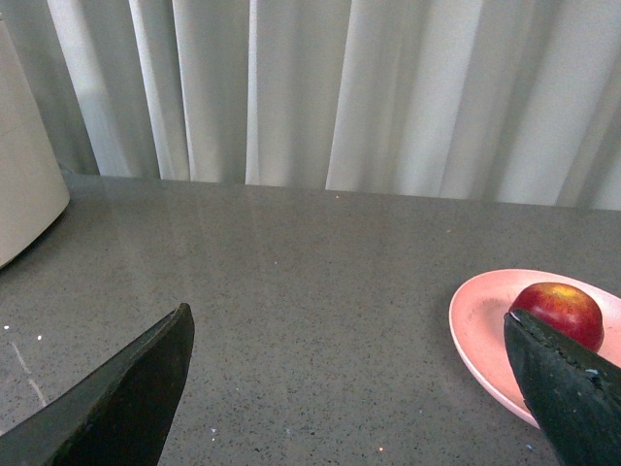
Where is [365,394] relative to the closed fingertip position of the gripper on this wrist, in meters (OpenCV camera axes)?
(0.043, 0.124, 0.258)

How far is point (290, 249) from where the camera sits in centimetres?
56.4

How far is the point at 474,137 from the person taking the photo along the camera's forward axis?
0.649 m

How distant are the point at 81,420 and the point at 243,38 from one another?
66.7 cm

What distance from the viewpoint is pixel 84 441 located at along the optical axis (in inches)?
2.39

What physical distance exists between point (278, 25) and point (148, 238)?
1.241ft

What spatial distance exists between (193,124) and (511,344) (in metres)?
0.678

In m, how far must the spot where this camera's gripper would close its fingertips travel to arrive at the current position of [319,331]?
0.335

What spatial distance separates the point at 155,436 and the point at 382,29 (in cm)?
61.9

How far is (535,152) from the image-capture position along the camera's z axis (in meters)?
0.650

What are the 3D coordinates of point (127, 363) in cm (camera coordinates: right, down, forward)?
(-3.6, 2.5, 7.6)

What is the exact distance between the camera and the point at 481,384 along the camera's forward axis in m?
0.368

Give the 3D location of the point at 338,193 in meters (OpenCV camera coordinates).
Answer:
(0.054, -0.085, 0.734)

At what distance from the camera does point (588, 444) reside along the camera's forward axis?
0.073 m

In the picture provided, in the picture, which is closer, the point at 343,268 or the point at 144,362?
the point at 144,362

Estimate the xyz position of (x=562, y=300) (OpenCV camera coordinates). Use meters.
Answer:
(0.237, 0.058, 0.361)

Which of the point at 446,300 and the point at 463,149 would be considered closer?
the point at 446,300

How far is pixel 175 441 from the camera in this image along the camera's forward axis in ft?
1.050

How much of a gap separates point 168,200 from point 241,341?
0.390 m

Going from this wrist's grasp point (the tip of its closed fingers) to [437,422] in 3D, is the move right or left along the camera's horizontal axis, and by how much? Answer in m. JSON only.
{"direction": "right", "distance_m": 0.102}

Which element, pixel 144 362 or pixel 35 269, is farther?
pixel 35 269

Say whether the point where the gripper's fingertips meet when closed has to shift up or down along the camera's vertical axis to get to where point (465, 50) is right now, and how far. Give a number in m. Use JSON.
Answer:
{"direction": "up", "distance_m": 0.299}

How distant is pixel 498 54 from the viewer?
58.0 cm

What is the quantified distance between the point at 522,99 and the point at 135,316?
0.656 metres

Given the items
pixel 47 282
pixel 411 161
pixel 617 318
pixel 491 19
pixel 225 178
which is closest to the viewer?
pixel 617 318

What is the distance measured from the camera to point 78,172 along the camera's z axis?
819 millimetres

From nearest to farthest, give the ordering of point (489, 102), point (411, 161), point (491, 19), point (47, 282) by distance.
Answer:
1. point (47, 282)
2. point (491, 19)
3. point (489, 102)
4. point (411, 161)
